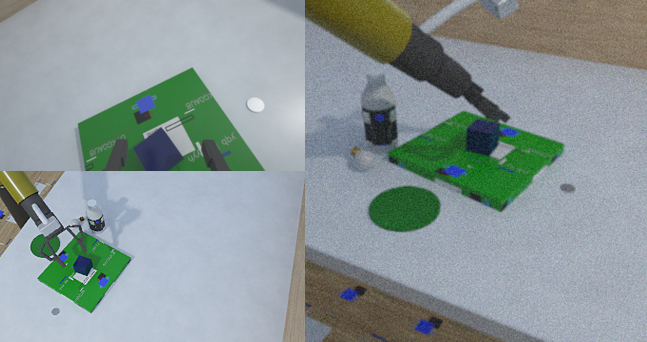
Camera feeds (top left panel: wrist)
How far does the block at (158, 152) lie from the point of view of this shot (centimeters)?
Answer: 18.0 cm
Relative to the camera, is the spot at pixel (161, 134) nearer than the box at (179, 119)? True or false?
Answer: True
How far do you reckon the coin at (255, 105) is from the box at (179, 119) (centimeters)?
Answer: 12.0 cm
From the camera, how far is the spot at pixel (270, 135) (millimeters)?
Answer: 217 mm
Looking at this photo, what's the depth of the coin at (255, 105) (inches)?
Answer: 9.3 in
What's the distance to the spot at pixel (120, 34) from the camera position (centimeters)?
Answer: 37.3 cm
